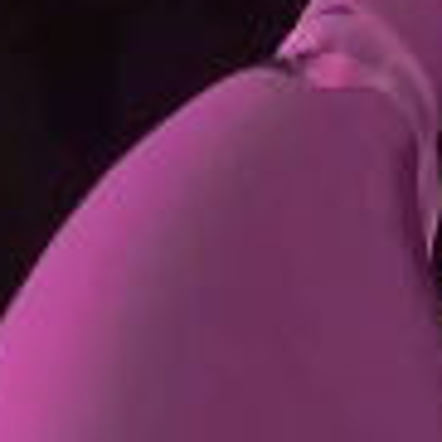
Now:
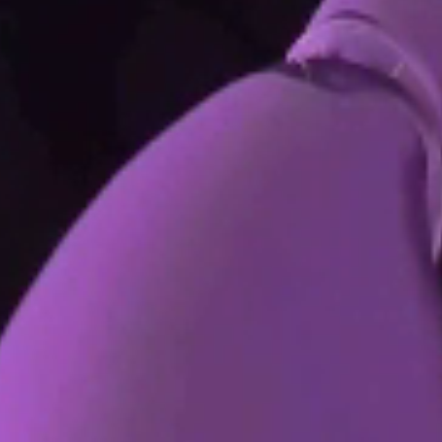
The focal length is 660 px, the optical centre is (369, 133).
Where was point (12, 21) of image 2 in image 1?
[30, 28]
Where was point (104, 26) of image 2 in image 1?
[123, 36]
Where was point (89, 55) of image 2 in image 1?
[108, 64]
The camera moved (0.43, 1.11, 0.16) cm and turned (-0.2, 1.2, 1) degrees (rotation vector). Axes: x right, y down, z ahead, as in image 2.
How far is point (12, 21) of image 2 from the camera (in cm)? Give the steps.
In image 1: (30, 28)
Lens distortion: too large to triangulate
Estimated depth ~ 79.3 cm
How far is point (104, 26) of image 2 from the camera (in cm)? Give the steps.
In image 1: (123, 36)
Lens distortion: too large to triangulate
Estimated depth ~ 76.4 cm
